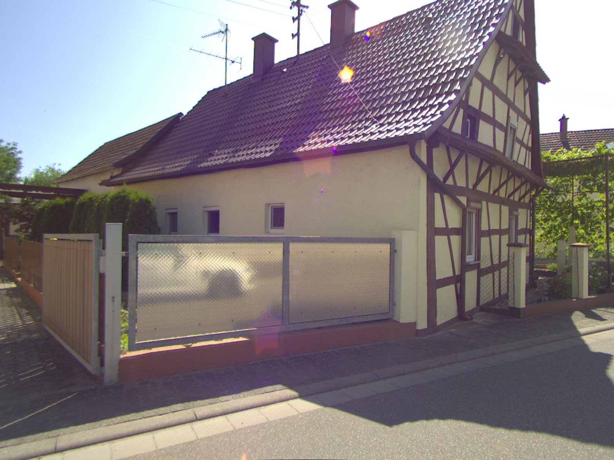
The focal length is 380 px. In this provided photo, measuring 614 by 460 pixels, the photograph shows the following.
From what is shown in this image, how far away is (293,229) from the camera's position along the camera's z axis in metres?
7.35

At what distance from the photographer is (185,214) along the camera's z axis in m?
9.89

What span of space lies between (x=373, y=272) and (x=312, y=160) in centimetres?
248

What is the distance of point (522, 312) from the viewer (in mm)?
7286

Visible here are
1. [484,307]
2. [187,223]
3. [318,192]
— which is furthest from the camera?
[187,223]

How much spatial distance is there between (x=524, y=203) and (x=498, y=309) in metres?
4.78

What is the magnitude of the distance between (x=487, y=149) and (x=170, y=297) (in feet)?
23.7

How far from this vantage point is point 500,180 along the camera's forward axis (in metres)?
8.58

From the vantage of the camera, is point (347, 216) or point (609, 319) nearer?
point (347, 216)

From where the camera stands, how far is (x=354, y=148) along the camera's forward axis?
246 inches

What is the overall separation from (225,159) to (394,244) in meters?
4.61

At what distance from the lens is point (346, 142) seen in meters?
6.22

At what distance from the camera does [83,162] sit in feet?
57.3

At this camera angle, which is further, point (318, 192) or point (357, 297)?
point (318, 192)

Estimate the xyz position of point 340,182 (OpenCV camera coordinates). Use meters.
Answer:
(0.60, -0.80, 6.63)

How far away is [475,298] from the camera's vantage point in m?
7.54

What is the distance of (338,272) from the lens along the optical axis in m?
5.25

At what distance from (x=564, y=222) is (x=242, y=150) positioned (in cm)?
1302

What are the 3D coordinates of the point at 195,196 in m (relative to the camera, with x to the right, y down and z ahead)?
(-2.80, -0.81, 9.55)

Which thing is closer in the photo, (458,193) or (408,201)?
(408,201)

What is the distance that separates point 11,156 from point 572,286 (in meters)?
66.7

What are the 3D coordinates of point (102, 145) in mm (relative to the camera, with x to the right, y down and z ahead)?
(-10032, -3982, 18606)

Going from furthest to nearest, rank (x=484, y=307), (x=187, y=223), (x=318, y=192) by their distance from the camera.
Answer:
(x=187, y=223) > (x=484, y=307) > (x=318, y=192)
